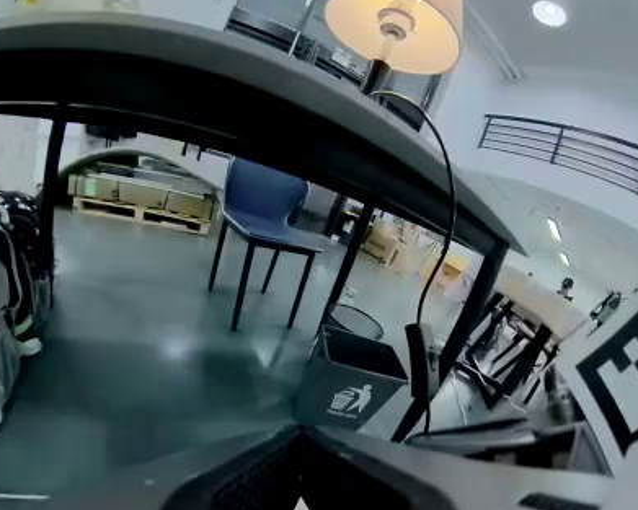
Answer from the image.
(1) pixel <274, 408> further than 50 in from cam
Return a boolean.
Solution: False
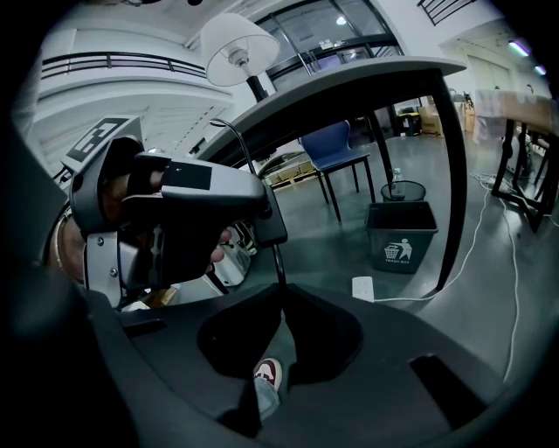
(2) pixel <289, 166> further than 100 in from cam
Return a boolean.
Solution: False
